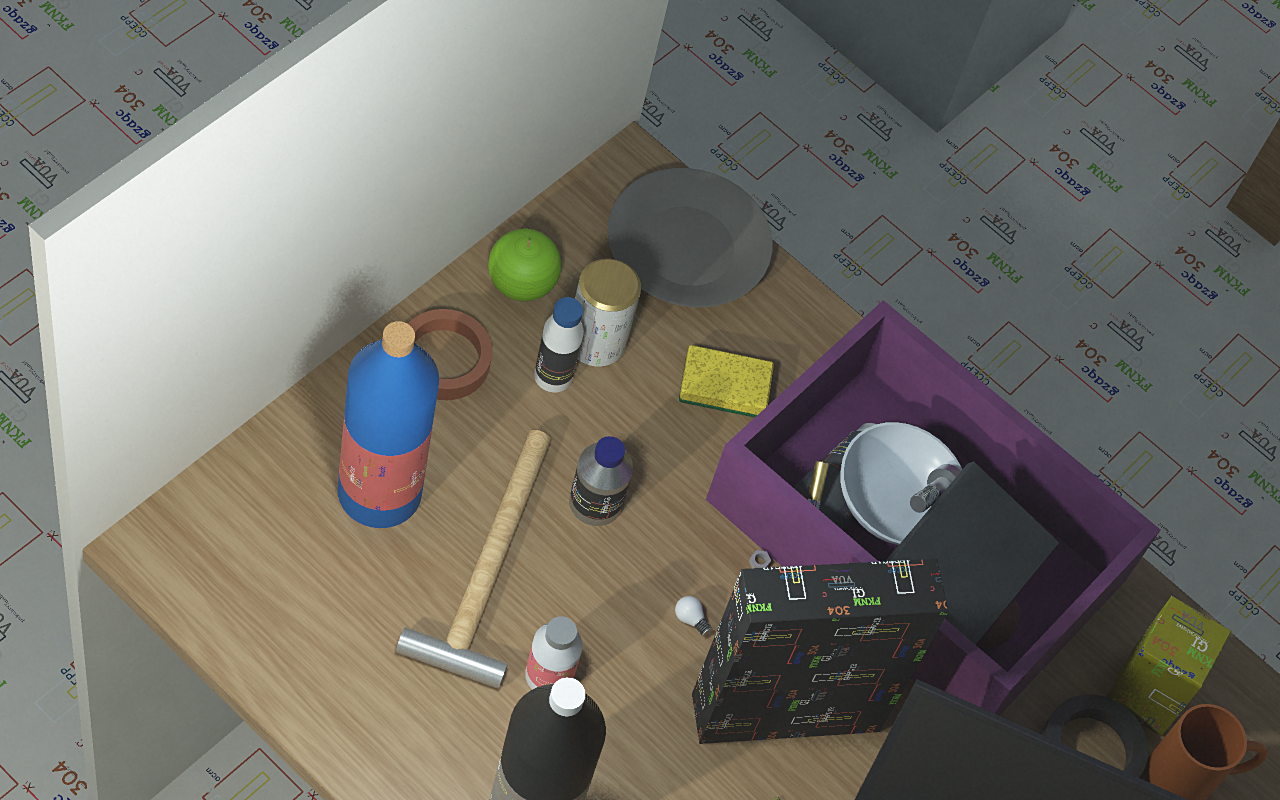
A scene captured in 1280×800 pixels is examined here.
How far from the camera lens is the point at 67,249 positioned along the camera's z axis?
2152mm

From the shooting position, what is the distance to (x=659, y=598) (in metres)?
2.671

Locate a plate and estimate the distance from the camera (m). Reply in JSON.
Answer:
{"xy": [690, 237], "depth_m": 2.901}

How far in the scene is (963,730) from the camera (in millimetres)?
2450

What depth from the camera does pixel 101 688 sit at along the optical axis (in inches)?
114.88

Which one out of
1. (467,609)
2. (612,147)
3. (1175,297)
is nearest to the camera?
(467,609)

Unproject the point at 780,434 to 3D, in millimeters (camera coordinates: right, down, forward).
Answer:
(149, 37, 2740)

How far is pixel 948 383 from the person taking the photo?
8.991ft

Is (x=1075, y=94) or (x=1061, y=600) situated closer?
(x=1061, y=600)

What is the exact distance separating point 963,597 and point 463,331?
61.3cm

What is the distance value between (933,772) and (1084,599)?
9.87 inches

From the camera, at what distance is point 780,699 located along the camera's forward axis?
8.267 ft

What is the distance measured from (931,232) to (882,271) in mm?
114

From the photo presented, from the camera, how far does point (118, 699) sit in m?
2.985

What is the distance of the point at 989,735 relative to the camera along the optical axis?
244.2 cm

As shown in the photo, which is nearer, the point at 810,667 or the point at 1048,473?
the point at 810,667

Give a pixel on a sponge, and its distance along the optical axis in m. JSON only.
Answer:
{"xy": [726, 381], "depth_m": 2.788}

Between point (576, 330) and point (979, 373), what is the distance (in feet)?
4.254

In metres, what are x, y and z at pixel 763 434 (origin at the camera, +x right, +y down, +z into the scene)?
(0.128, 0.036, 2.675)
